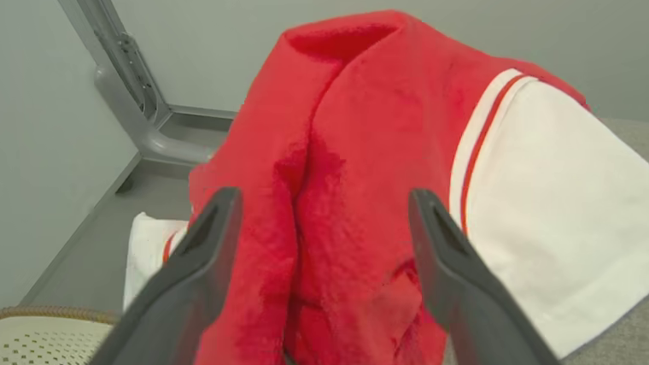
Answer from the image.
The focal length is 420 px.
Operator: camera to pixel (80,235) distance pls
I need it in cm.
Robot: 65.6 cm
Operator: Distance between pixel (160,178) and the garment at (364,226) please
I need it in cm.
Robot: 70.7 cm
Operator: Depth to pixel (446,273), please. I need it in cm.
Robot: 8.0 cm
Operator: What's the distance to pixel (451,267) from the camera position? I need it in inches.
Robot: 3.2 in
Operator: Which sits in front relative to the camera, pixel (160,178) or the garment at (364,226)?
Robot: the garment at (364,226)
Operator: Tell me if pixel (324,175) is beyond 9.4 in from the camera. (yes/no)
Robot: no
